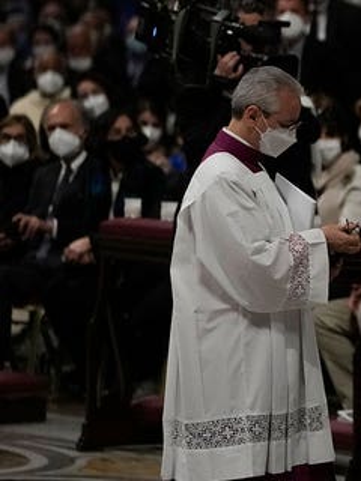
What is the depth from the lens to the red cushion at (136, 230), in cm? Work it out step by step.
Opposite edges: (99, 226), (174, 231)
Actual size across the view ≈ 38.4 cm
Apparent size = sqrt((174 - 99)^2 + (231 - 226)^2) = 75 px
Focal length ≈ 3930 px
Distance from the camera = focal length * actual size / apparent size = 3930 * 38.4 / 75 = 2012.2 cm
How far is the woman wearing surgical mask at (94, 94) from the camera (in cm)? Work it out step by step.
Opposite edges: (80, 77), (104, 113)
Actual size across the view ≈ 32.1 cm
Apparent size = sqrt((104 - 80)^2 + (113 - 77)^2) = 43 px
Distance from the camera = focal length * actual size / apparent size = 3930 * 32.1 / 43 = 2933.8 cm
